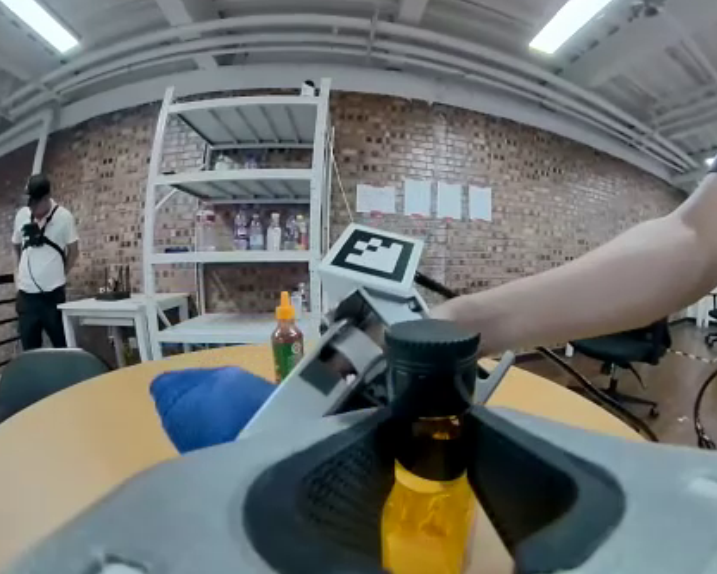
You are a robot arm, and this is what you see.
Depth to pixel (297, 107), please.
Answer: approximately 135 centimetres
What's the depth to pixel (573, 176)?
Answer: approximately 200 centimetres
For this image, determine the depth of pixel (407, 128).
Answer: approximately 193 centimetres
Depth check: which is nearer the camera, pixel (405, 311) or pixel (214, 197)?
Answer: pixel (405, 311)
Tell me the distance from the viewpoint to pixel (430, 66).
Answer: approximately 163 centimetres
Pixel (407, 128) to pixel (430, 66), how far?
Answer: approximately 54 centimetres
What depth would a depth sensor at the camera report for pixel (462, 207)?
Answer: approximately 200 centimetres
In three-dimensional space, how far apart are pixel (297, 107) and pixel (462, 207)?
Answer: approximately 144 centimetres
